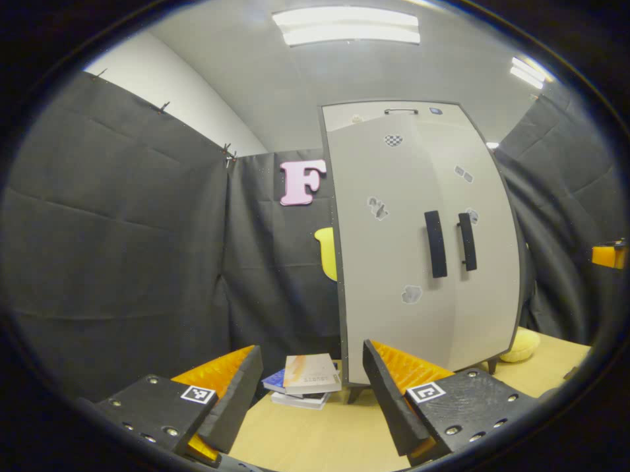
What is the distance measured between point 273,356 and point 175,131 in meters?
1.353

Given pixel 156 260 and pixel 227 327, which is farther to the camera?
pixel 227 327

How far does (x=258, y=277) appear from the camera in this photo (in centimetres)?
97.4

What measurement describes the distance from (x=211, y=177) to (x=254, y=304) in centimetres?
77.5

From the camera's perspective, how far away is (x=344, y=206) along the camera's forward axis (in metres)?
0.556

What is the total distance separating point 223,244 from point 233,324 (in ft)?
1.545

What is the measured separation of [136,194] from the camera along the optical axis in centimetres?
53.4

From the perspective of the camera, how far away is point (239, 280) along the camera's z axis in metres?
0.968

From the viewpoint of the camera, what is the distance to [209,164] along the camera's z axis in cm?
95.4

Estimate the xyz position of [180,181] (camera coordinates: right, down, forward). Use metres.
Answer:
(-0.579, -0.272, 0.753)

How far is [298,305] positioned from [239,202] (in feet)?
2.194

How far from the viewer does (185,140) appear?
0.773m

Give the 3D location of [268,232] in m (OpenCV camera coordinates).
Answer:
(-0.225, -0.020, 1.014)

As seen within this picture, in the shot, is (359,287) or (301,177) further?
(301,177)

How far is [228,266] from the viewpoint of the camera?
977mm

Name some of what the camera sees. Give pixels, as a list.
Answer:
- cabinet (411,243)
- wooden table (313,441)

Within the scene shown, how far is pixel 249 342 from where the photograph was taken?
0.919m
